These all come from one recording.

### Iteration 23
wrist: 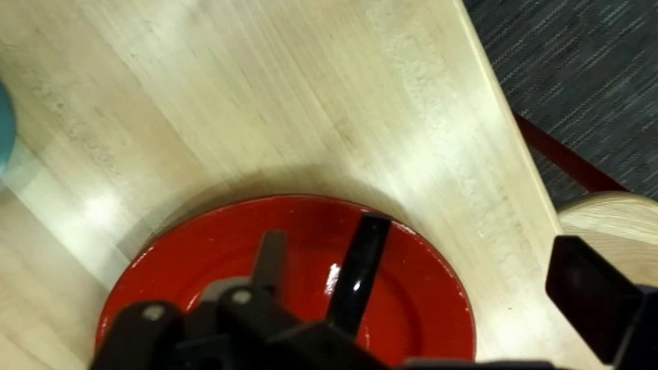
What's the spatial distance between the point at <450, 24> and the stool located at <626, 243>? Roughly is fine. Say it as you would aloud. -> sixty-three centimetres

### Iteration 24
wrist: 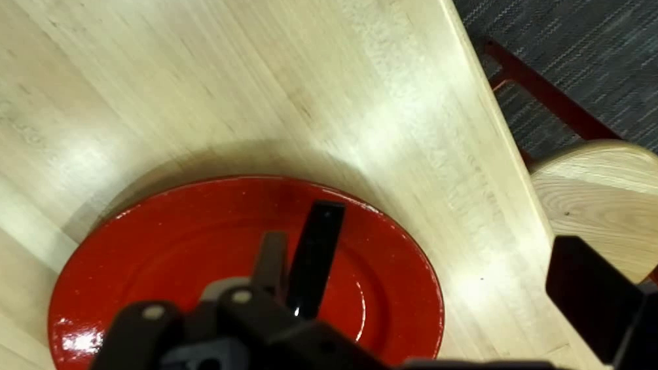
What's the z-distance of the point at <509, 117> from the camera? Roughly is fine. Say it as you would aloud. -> one hundred forty-two centimetres
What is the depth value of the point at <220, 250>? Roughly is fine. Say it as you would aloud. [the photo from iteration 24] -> thirty centimetres
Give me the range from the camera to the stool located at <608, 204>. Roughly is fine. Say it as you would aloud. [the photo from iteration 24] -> seventy-three centimetres

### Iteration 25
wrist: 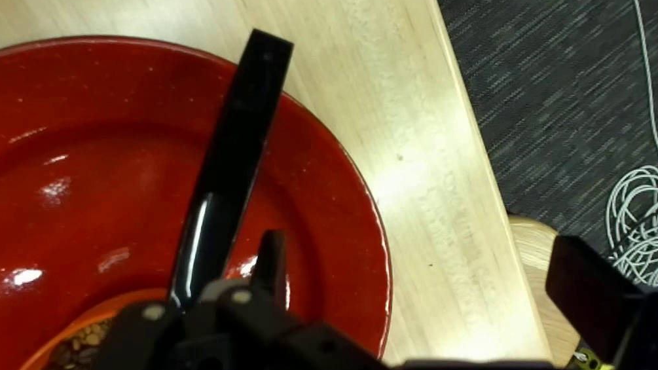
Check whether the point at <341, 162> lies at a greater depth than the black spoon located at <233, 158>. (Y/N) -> Y
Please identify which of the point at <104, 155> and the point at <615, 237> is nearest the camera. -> the point at <104, 155>
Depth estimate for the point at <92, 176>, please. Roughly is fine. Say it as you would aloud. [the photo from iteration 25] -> twenty-two centimetres

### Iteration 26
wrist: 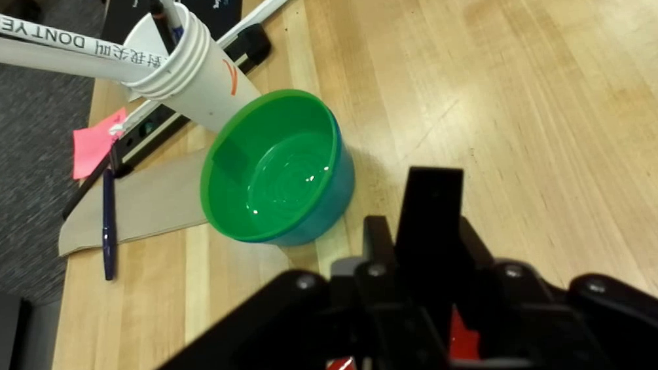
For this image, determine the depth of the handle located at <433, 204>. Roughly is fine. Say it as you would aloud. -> fifteen centimetres
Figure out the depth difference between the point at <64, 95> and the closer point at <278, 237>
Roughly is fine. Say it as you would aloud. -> two hundred thirty-eight centimetres
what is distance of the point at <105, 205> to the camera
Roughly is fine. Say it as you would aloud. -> fifty centimetres
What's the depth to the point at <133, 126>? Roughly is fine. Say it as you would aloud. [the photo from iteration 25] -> twenty-two centimetres
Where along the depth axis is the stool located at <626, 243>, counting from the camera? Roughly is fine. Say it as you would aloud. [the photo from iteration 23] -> seventy-four centimetres
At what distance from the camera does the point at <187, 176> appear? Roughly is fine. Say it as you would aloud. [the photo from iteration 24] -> twenty-eight centimetres
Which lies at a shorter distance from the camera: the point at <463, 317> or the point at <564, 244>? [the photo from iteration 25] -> the point at <564, 244>
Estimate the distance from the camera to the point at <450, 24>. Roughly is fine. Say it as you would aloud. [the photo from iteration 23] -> twenty-eight centimetres
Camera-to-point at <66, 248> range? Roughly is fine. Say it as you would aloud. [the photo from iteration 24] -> thirty centimetres
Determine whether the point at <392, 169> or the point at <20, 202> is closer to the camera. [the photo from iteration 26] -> the point at <392, 169>
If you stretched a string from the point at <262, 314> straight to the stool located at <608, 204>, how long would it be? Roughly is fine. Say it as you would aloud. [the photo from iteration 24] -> seventy-seven centimetres
